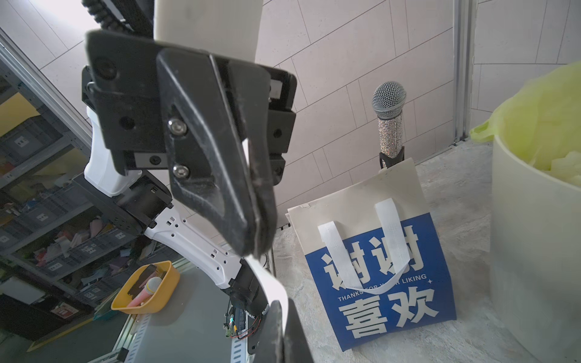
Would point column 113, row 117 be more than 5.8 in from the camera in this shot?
No
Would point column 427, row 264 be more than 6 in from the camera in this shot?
Yes
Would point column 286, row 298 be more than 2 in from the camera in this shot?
Yes
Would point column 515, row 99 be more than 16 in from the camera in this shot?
No
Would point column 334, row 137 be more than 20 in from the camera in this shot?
Yes
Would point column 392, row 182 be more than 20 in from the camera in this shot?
No
